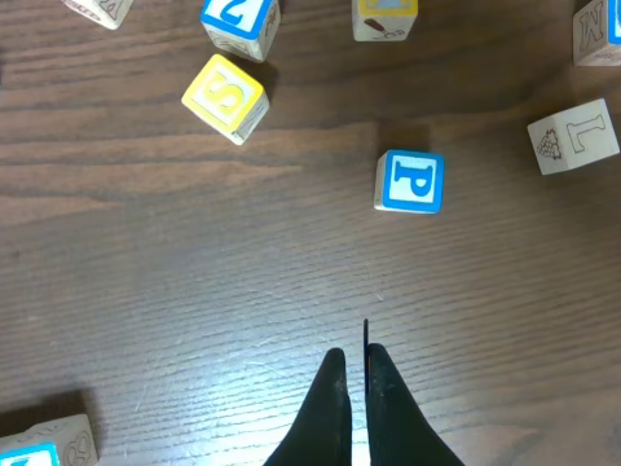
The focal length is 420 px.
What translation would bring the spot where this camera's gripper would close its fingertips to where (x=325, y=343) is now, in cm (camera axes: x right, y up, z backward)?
(0.1, -2.8, -14.4)

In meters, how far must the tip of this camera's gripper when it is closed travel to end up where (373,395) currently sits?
0.02

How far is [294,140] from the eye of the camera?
236 mm

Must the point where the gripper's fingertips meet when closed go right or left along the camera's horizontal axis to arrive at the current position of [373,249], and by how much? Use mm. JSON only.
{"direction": "right", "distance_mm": 28}

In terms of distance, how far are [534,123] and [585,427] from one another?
0.603 feet

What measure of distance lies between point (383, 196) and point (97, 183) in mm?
156

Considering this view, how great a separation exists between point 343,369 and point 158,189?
0.19 metres

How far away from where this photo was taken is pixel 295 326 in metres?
0.24

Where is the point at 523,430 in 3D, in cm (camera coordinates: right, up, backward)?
(12.7, -11.8, -23.8)

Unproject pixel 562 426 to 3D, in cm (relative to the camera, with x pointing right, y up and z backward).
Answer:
(15.1, -11.6, -23.8)

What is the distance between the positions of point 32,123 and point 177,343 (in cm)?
14.2

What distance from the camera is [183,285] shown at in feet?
0.79

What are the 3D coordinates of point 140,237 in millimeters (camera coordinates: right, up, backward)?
(-93, -2, -239)

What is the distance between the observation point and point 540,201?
23.5cm

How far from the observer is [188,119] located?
0.777 ft

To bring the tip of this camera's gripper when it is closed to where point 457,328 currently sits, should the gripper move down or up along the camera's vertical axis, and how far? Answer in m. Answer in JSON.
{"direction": "down", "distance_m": 0.021}

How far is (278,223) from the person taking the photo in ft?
0.78

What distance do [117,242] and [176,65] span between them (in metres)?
0.10

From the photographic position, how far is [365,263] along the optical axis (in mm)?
237

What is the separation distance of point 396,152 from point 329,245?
65mm

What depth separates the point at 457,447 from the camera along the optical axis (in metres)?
0.24

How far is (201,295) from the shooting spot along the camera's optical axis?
239mm
